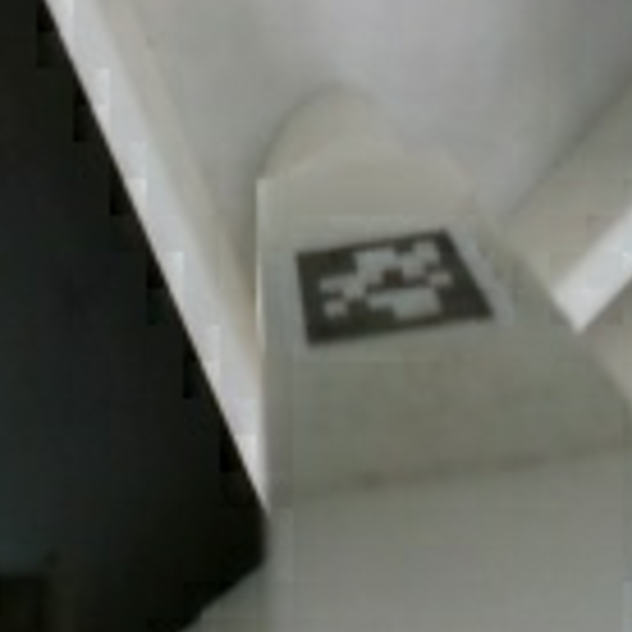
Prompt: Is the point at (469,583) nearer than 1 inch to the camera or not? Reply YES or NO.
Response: NO

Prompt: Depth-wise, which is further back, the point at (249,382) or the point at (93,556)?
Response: The point at (93,556)

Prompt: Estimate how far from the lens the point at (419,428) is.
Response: 2.8 inches

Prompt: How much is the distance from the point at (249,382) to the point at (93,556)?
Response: 2.3 inches

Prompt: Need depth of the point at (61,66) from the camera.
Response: 5.7 inches

